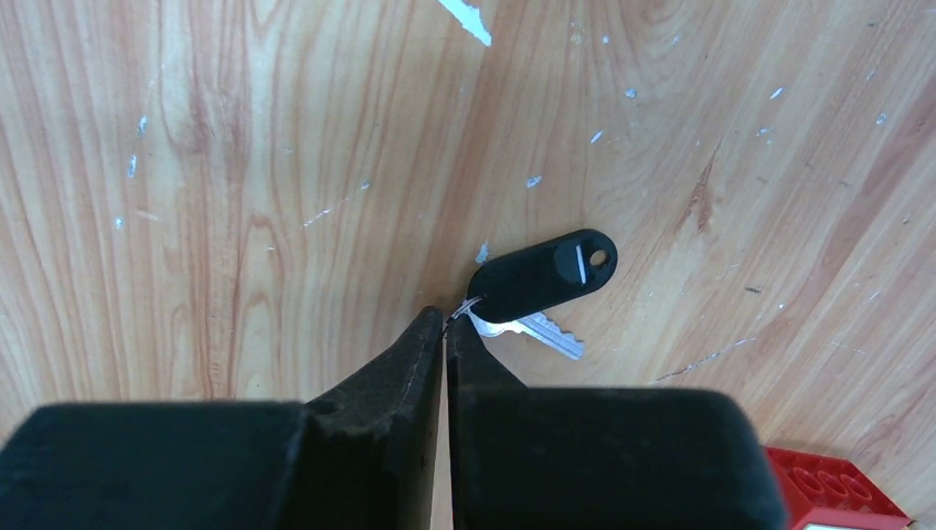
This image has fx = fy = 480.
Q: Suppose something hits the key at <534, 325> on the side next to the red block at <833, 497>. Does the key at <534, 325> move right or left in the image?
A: Left
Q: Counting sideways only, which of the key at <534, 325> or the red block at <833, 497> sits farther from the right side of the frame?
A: The key
